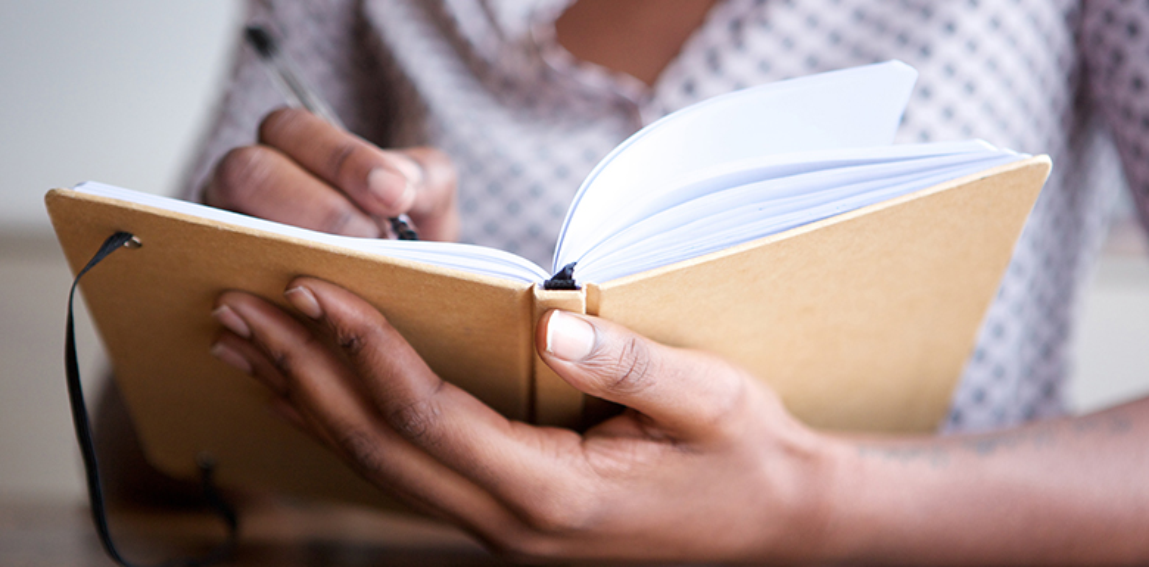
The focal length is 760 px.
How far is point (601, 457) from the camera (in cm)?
21.3
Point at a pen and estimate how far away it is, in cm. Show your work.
Pixel: (305, 99)
Edges: (249, 25), (414, 239)
Size in pixels = √((414 − 249)² + (239 − 25)²) = 270 px
Real size ≈ 10.1 cm
Depth = focal length × real size ÷ size in pixels = 760 × 10.1 ÷ 270 = 28.4 cm
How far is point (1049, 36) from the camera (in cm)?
34.6
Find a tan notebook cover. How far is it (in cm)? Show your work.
Pixel: (738, 304)
Edges: (105, 340), (996, 289)
Size in pixels = √((996 − 105)² + (340 − 289)²) = 892 px
Real size ≈ 26.0 cm
Depth = focal length × real size ÷ size in pixels = 760 × 26.0 ÷ 892 = 22.2 cm
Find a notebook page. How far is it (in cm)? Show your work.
Pixel: (385, 248)
Edges: (80, 190), (548, 274)
Size in pixels = √((548 − 80)² + (274 − 190)²) = 475 px
Real size ≈ 11.3 cm
Depth = focal length × real size ÷ size in pixels = 760 × 11.3 ÷ 475 = 18.1 cm
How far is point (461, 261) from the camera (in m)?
0.18
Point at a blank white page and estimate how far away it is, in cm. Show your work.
Pixel: (738, 137)
Edges: (567, 211), (915, 72)
Size in pixels = √((915 − 567)² + (211 − 72)²) = 375 px
Real size ≈ 10.1 cm
Depth = focal length × real size ÷ size in pixels = 760 × 10.1 ÷ 375 = 20.5 cm
